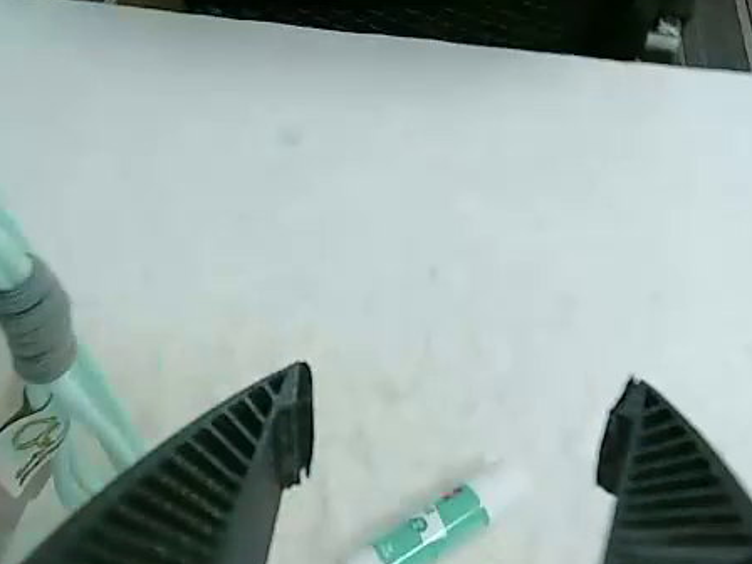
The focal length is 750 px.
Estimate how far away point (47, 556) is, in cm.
8.2
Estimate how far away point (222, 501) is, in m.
0.096
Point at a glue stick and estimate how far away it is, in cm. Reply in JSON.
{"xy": [438, 534], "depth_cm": 30.2}
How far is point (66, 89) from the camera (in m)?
0.469
